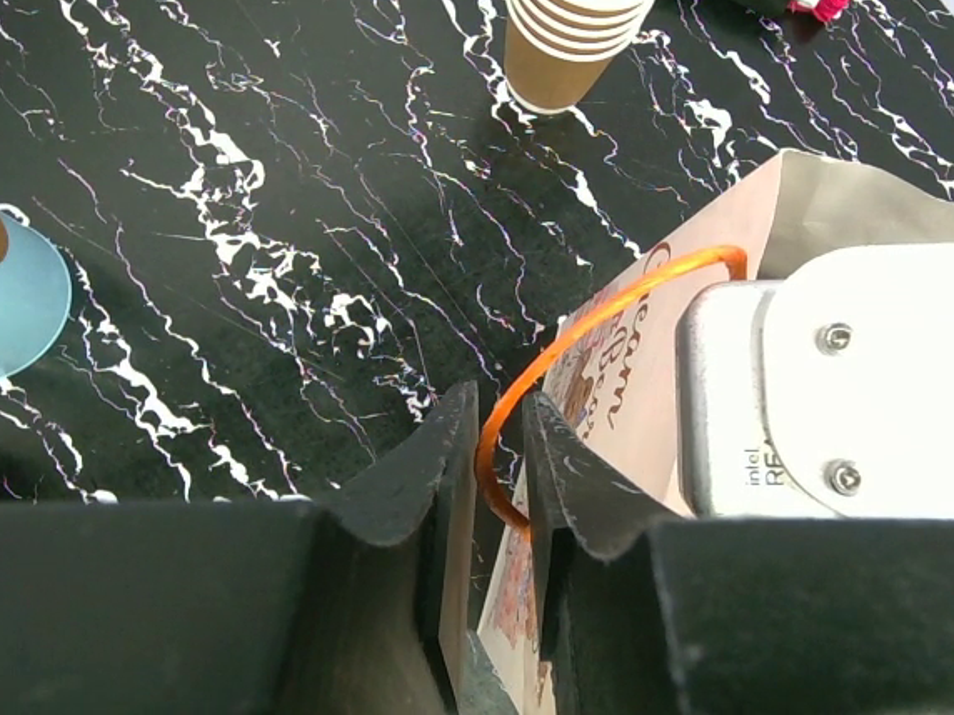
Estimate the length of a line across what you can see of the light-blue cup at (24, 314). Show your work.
Physical span ≈ 8.6 cm
Endpoints: (24, 227), (24, 369)
Apparent span = 369 - 227 = 142 px
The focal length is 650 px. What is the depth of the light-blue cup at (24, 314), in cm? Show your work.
Distance = focal length · physical span / apparent span = 650 · 8.6 / 142 = 39.4 cm
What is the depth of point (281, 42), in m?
0.464
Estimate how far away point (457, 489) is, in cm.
9.2
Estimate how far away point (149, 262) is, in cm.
42.0
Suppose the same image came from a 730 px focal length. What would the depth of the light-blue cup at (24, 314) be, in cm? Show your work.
Distance = focal length · physical span / apparent span = 730 · 8.6 / 142 = 44.2 cm
